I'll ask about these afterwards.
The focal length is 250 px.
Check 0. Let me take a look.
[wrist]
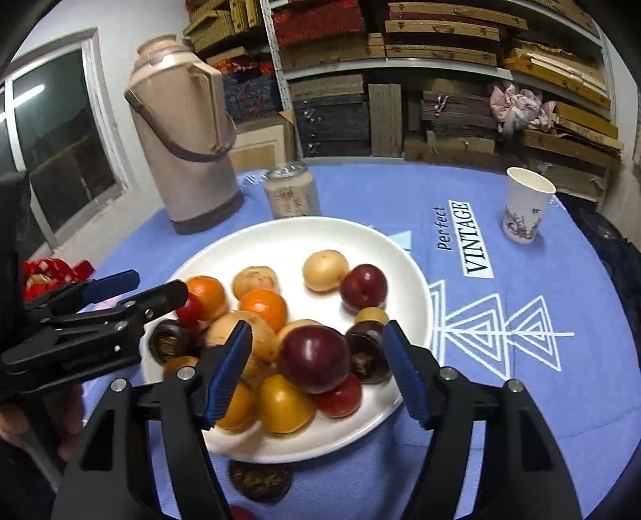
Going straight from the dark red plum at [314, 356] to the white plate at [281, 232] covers 0.201 meters.
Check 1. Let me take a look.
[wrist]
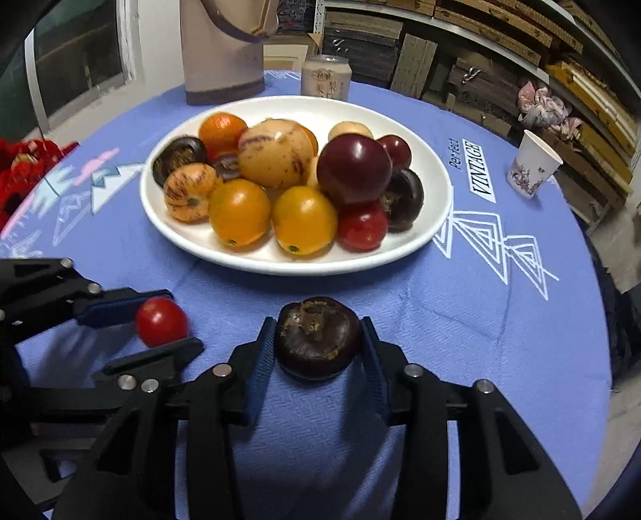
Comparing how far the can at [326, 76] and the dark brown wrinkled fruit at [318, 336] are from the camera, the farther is the can.
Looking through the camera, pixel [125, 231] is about 0.160 meters away.
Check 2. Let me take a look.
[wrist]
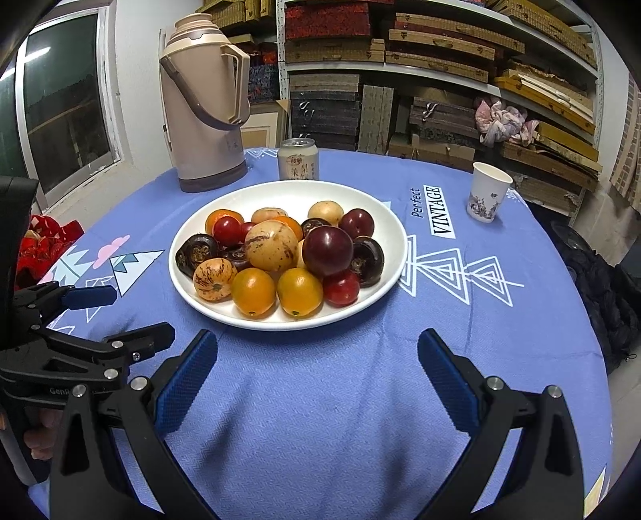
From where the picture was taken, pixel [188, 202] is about 0.408 meters away.
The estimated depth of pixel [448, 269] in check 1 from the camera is 0.163 meters.
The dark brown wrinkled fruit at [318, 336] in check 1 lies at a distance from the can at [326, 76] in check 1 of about 0.287 meters.
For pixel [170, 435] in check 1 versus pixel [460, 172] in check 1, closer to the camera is pixel [170, 435] in check 1.
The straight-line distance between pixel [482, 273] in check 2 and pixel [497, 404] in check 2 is 0.240 meters.
